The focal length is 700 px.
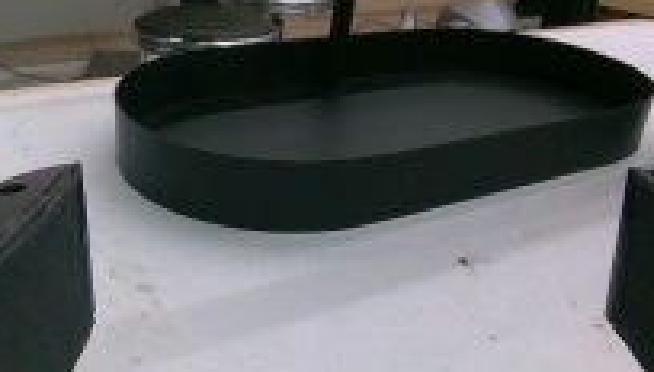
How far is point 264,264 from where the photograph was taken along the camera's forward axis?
251mm

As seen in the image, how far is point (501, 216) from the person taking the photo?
300mm

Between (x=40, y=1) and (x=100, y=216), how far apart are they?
1.762 meters

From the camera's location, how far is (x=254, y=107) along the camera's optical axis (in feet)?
1.290

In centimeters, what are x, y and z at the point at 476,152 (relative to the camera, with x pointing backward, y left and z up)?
(-29.8, -6.2, 1.4)

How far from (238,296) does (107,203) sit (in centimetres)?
8.4

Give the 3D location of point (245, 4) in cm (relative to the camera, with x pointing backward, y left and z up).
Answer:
(-180.9, 21.7, 47.6)

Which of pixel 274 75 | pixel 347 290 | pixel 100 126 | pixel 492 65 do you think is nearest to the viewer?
pixel 347 290

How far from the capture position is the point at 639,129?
0.363 metres

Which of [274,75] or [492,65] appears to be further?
[492,65]

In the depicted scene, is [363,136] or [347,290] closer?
[347,290]

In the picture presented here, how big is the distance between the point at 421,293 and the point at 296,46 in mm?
210

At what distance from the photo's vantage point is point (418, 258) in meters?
0.264

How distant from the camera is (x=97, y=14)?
1.948 m

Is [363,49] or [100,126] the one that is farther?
[363,49]

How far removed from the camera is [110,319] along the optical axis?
0.217m

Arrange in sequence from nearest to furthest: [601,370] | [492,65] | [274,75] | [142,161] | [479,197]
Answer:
[601,370]
[142,161]
[479,197]
[274,75]
[492,65]

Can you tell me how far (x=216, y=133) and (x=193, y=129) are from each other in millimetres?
12

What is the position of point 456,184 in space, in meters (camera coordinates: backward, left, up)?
(-0.301, -0.055, 0.001)

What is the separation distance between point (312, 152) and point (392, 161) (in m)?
0.077

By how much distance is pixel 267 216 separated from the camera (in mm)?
269

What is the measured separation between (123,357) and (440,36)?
330mm

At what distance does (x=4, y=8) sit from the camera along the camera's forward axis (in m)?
1.752
